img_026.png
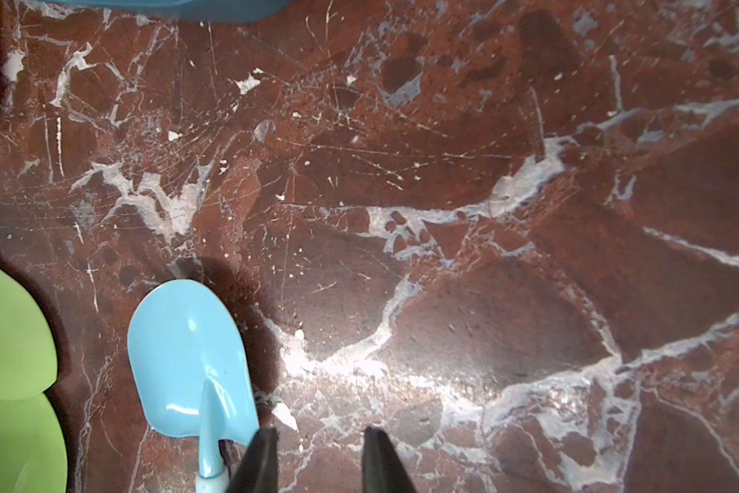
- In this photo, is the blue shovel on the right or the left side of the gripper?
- left
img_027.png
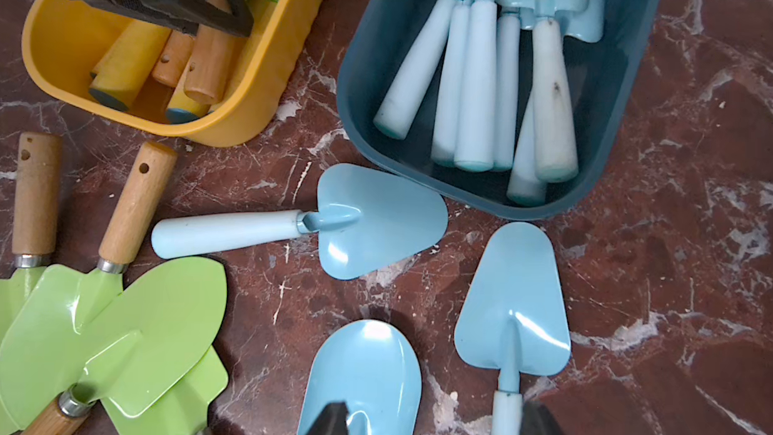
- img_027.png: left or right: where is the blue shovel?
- right
